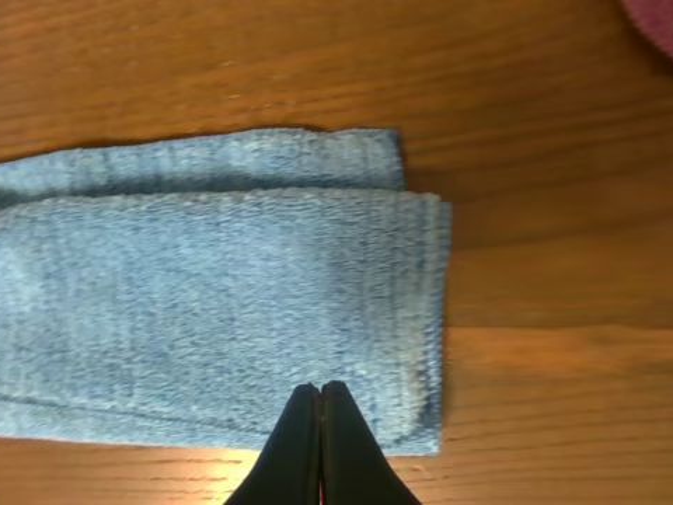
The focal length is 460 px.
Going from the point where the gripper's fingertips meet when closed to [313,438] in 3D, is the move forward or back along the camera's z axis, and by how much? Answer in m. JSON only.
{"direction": "back", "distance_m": 0.024}

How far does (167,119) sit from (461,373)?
14.8cm

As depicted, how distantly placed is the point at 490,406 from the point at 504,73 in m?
0.12

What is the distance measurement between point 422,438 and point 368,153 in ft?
0.33

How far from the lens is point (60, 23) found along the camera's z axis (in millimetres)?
187

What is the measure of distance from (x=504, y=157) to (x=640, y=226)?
48mm

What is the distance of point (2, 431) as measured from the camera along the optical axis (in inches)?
7.36

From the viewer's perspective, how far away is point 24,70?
0.19 metres

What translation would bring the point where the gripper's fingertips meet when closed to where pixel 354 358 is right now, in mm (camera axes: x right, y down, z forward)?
(11, 2, 61)

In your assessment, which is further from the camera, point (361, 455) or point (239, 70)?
point (239, 70)

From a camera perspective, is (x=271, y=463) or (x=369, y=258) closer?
(x=271, y=463)

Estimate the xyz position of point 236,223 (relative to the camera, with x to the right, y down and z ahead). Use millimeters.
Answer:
(-35, -10, 158)

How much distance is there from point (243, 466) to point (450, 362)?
3.50 inches

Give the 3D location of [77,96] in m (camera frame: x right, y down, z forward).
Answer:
(-0.110, -0.066, 0.186)

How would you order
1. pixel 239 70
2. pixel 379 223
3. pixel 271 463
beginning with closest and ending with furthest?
pixel 271 463 < pixel 379 223 < pixel 239 70

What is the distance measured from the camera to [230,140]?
174 mm

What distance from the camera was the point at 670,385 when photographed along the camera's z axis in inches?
5.95

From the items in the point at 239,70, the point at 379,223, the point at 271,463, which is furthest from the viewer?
the point at 239,70

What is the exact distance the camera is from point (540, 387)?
0.16 m

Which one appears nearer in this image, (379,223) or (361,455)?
(361,455)

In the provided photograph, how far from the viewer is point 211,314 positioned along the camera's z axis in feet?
0.55

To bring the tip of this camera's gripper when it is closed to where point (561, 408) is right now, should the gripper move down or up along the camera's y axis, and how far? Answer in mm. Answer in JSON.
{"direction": "down", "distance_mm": 18}

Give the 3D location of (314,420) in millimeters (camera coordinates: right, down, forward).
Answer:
(-4, 28, 77)

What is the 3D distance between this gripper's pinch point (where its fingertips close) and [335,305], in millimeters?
63

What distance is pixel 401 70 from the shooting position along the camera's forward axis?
0.17 meters

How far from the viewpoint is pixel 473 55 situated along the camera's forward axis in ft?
0.53

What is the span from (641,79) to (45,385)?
0.25 meters
